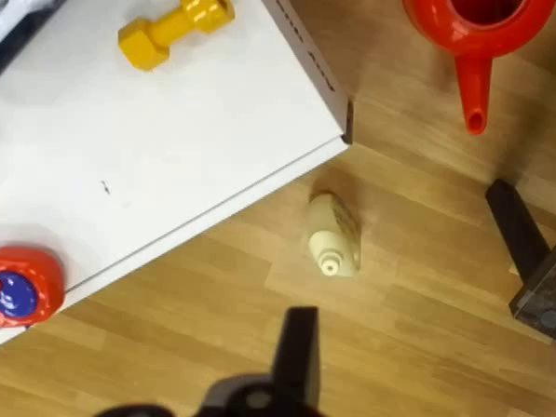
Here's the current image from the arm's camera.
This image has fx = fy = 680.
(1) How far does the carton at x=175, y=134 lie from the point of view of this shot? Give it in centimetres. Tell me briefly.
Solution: Approximately 47.3 centimetres.
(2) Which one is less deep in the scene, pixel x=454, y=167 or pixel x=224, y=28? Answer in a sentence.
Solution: That would be pixel x=224, y=28.
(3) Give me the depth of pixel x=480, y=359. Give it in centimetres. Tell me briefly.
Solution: Approximately 63.5 centimetres.
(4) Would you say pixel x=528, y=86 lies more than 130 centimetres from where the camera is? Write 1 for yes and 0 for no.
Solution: 0
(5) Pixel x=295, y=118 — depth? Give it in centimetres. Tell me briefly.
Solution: Around 45.4 centimetres.
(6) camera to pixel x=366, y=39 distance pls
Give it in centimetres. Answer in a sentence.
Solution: That's 53.6 centimetres.
